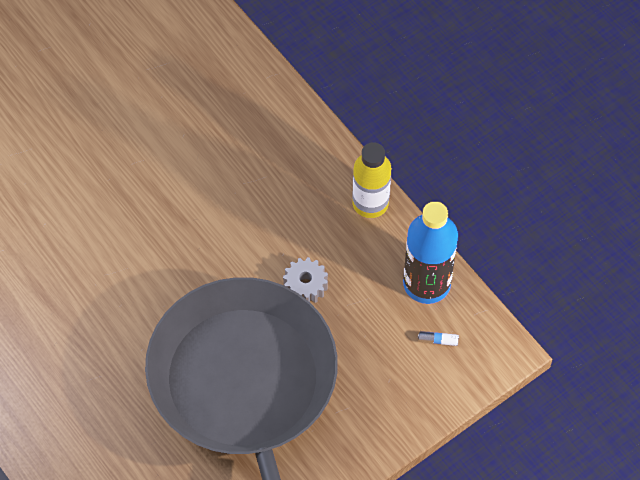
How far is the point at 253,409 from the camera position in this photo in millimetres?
2470

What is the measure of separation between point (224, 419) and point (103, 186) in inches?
14.71

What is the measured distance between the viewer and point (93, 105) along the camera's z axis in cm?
267.6

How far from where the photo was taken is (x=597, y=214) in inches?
143.68

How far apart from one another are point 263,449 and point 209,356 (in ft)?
0.54

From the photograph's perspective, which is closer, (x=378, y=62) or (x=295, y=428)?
(x=295, y=428)

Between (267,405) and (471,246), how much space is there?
1.21 metres

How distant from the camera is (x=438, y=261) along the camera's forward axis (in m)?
2.44

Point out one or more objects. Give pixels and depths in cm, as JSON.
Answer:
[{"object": "battery", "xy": [438, 338], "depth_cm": 250.5}, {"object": "gear", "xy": [306, 273], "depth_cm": 254.3}]

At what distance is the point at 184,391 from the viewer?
2481mm

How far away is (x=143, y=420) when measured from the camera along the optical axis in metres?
2.47

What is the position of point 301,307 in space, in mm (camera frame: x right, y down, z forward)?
(-23, 86, 2500)

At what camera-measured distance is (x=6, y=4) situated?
2750 millimetres

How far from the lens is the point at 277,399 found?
2.48 meters

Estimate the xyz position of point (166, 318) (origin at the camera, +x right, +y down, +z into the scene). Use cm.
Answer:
(-19.3, 9.9, 248.5)

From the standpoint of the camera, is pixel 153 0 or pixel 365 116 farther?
pixel 365 116

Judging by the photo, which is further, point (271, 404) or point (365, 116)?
point (365, 116)

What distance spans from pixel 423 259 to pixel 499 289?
3.819 ft
